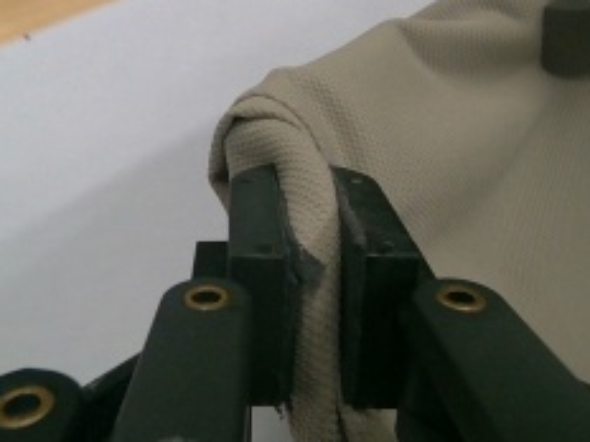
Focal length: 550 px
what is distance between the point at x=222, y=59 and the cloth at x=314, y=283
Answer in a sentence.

Between the point at x=222, y=59 and the cloth at x=314, y=283, the distance is 230 millimeters.

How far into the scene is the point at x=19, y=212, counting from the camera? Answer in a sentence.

The camera sees the point at x=19, y=212 at a depth of 207 millimeters.

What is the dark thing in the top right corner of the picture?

It is a dark, blocky object only partly in view, and I can't tell exactly what it is.

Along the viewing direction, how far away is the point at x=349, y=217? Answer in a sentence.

As far as I can tell, the point at x=349, y=217 is 93 millimeters from the camera.

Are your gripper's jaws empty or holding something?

Holding something

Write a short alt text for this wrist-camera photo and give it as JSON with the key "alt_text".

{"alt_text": "A black robotic gripper pinching a fold of beige textured fabric above a white surface"}

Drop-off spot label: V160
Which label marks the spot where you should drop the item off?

The drop-off spot is labelled V160.

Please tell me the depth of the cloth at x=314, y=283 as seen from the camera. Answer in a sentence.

Relative to the camera, the cloth at x=314, y=283 sits at a depth of 94 millimeters.

